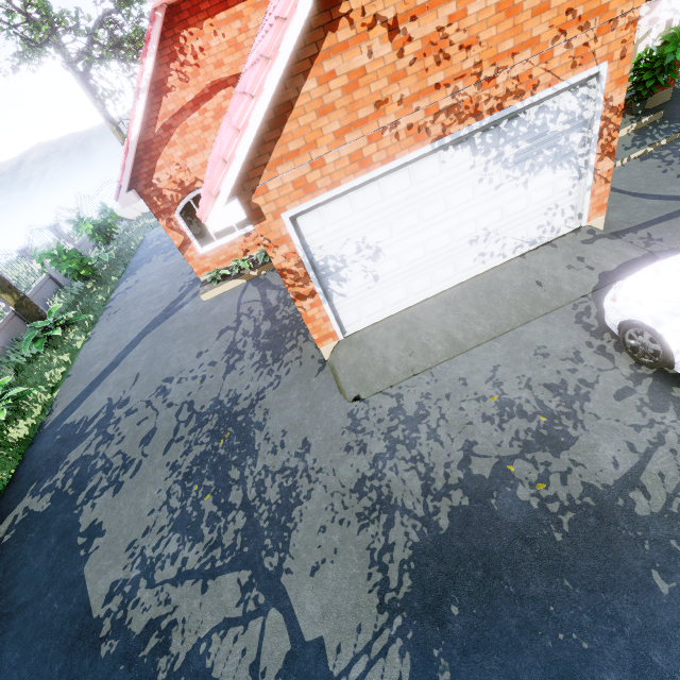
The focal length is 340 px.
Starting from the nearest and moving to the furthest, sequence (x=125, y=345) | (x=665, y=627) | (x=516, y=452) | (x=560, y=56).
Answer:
(x=665, y=627), (x=516, y=452), (x=560, y=56), (x=125, y=345)

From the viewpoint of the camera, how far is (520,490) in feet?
13.0

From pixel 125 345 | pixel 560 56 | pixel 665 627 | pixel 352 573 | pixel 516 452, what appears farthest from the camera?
pixel 125 345

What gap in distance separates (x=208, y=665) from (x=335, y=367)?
4259 millimetres

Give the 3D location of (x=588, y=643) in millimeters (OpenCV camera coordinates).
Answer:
(2148, 2626, 2943)

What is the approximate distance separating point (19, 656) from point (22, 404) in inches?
276

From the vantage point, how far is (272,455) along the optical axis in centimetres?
550

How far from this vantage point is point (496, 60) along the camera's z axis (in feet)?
14.8

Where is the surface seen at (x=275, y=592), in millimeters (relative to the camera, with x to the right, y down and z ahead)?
(-766, 3006, 4051)

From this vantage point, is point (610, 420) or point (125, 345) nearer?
point (610, 420)

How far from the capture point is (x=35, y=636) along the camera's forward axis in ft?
15.3

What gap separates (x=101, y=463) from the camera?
676 cm

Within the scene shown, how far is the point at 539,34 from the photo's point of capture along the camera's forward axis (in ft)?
14.6

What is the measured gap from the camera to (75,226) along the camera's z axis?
17.1 meters

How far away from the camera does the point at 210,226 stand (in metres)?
4.45

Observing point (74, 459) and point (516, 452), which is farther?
point (74, 459)

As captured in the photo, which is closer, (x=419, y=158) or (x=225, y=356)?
(x=419, y=158)

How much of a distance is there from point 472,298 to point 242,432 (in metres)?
4.80

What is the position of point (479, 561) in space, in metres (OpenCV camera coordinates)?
(1.48, 2.35, 3.61)

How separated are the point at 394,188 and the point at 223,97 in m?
6.43

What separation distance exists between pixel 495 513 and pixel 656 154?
943cm

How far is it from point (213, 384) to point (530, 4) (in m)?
7.93

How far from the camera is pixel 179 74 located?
8.20 metres
